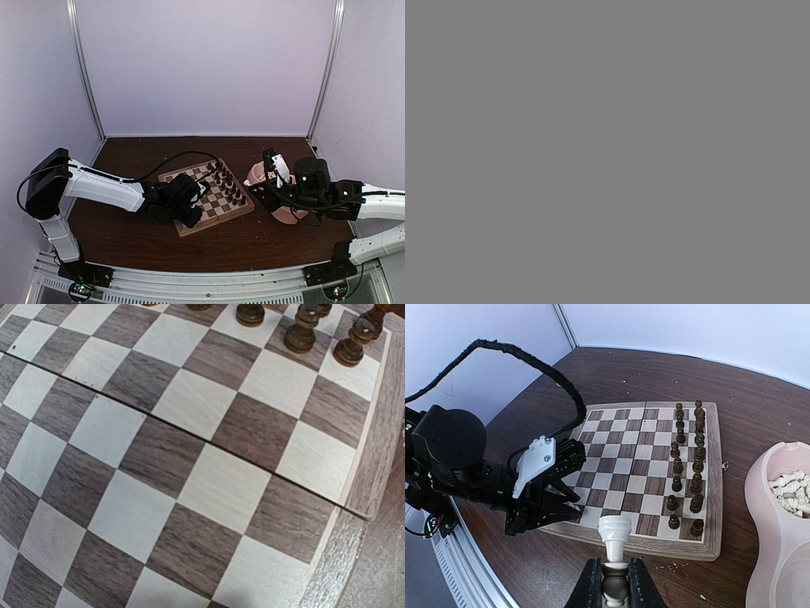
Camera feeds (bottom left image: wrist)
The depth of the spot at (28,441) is 5.0 inches.
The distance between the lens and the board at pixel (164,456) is 4.7 inches.
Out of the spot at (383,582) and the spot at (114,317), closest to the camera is the spot at (383,582).
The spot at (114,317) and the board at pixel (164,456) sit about 3.7 inches from each other.
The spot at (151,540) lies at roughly 4.3 inches from the camera.
